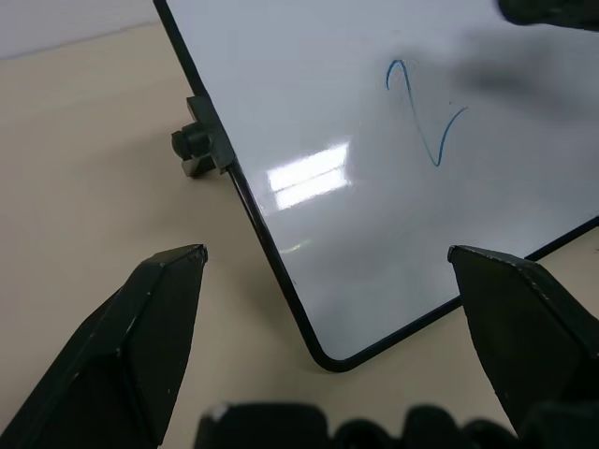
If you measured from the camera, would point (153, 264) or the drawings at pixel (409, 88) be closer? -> Should be point (153, 264).
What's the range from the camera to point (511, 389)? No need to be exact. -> The depth is 3 inches.
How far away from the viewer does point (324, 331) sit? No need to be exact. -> It's 6 inches away.
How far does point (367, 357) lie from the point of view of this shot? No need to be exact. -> Estimated at 6 inches.
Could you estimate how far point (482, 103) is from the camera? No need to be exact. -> Around 7 inches.
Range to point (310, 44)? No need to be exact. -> Roughly 7 inches.
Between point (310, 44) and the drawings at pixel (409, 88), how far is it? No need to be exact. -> About 2 inches.
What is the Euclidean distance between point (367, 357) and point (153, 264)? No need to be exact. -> About 5 inches apart.
